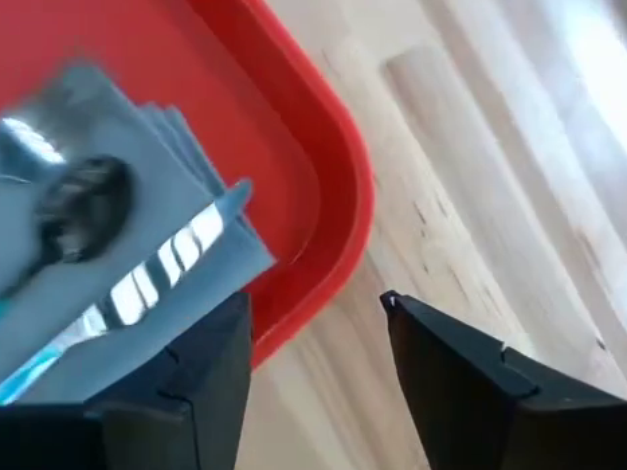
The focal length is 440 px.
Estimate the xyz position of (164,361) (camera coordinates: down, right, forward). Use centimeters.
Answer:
(2.0, -2.4, 6.9)

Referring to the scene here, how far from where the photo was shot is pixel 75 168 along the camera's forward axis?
0.18 m

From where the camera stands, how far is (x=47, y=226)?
0.577ft

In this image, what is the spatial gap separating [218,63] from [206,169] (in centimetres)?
5.2

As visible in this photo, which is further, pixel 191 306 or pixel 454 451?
pixel 191 306

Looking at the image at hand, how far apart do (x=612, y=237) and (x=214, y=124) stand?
0.24m

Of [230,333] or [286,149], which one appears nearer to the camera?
[230,333]

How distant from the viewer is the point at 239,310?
0.305ft

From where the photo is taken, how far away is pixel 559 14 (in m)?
0.26

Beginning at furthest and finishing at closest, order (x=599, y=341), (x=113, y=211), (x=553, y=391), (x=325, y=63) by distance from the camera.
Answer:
(x=599, y=341) → (x=325, y=63) → (x=113, y=211) → (x=553, y=391)

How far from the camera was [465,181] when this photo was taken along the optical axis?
24.3 cm

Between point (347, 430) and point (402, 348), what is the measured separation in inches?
5.66

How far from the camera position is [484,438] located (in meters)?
0.07

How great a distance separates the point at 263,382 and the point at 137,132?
0.425 ft

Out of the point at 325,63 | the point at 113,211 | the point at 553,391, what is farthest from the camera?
the point at 325,63

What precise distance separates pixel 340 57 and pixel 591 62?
15.8cm

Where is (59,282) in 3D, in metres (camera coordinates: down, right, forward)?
(0.020, -0.108, 0.177)

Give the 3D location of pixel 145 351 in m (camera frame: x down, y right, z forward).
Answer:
(0.051, -0.074, 0.186)

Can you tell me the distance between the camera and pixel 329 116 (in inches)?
7.96

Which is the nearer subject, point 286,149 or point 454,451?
point 454,451

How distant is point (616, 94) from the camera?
0.898ft

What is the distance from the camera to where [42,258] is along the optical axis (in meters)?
0.17

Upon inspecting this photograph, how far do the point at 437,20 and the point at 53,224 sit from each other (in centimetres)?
21.8
